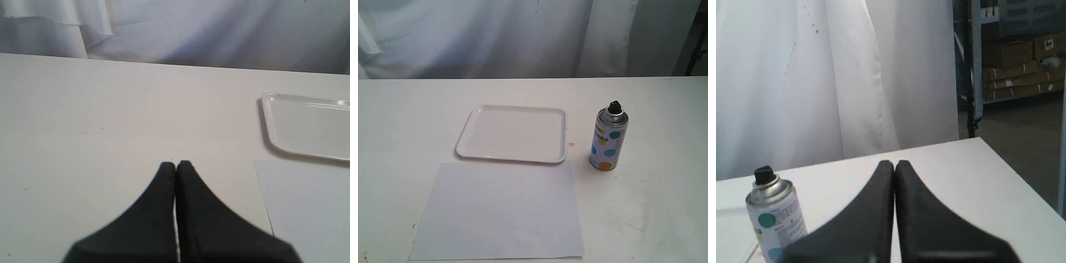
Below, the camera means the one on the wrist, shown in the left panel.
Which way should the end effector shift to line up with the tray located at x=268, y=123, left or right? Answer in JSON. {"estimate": "right"}
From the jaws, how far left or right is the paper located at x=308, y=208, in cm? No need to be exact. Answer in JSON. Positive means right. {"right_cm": 16}
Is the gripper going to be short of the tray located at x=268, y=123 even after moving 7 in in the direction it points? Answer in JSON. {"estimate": true}
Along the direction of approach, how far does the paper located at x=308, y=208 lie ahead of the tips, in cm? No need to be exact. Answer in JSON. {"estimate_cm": 17}
